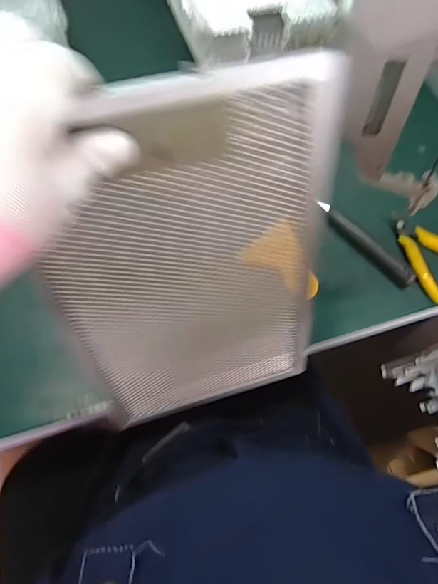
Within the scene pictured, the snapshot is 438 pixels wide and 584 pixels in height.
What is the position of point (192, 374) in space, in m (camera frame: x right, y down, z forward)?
(-0.028, 0.088, 0.454)

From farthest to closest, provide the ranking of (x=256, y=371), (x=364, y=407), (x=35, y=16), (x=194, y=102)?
1. (x=364, y=407)
2. (x=35, y=16)
3. (x=256, y=371)
4. (x=194, y=102)

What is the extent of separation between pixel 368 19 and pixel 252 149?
9.8 centimetres

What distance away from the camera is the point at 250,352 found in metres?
0.454

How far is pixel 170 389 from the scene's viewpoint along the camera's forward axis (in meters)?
0.458

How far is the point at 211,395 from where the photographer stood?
0.475m

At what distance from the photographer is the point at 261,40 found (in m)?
0.646

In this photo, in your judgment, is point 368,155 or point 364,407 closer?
point 368,155

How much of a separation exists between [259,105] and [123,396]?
308 mm

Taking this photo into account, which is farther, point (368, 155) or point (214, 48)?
point (214, 48)

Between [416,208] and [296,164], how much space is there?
0.617ft

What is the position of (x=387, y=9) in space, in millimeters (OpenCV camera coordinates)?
(94, -158, 234)

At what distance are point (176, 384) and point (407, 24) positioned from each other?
36.7cm

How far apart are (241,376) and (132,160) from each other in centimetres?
29.6

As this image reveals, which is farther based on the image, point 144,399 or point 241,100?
point 144,399

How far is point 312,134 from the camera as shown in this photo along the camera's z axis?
0.261 meters

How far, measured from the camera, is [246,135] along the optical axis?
0.259 meters

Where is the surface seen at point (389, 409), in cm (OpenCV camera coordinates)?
(34.9, 23.9, 85.7)

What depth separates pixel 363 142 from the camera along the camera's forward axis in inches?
13.53

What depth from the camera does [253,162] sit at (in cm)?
27.3

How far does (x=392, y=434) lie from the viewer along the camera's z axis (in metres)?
0.849

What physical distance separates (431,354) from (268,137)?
1.598ft

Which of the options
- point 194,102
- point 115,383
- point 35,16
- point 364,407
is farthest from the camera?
point 364,407
